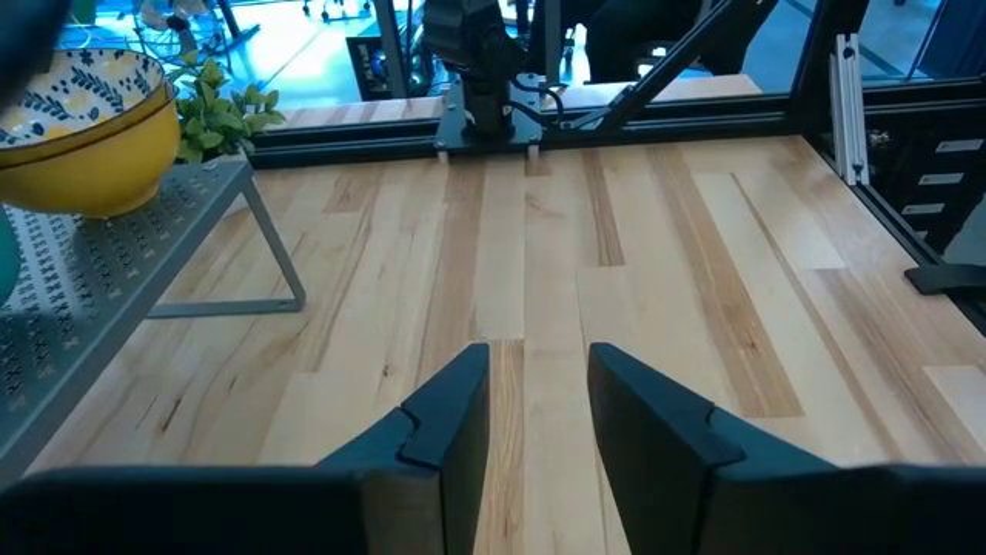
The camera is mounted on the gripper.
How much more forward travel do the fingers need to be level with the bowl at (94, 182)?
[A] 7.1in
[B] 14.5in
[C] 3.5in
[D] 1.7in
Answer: [A]
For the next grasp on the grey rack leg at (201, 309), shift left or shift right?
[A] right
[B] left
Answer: [B]
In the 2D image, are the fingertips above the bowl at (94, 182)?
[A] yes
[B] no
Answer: [B]
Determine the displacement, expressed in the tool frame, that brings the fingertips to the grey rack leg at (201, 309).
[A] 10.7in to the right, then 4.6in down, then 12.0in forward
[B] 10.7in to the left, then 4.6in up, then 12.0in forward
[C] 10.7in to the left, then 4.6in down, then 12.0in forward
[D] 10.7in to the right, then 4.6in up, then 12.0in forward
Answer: [C]
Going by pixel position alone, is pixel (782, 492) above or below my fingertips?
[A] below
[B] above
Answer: [A]
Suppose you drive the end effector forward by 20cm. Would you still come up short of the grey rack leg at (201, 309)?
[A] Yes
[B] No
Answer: [A]
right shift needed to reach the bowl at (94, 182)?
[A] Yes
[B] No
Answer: [B]
